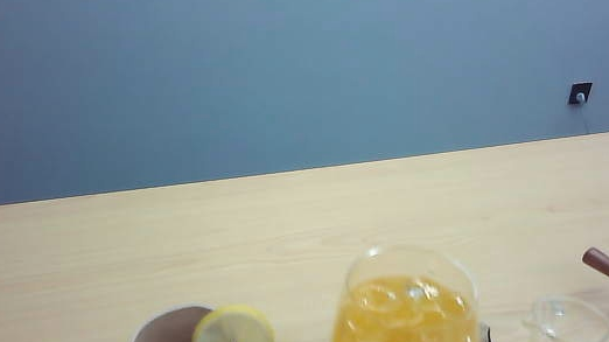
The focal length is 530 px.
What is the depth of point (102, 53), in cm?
166.5
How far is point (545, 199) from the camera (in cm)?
71.6
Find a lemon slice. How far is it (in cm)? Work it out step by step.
Location: (233, 337)
Edges: (193, 333), (275, 341)
Size in pixels = √((275 − 193)² + (341 − 333)²) = 82 px
Physical size ≈ 5.8 cm
Depth = focal length × physical size / size in pixels = 530 × 5.8 / 82 = 37.5 cm
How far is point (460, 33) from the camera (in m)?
1.915
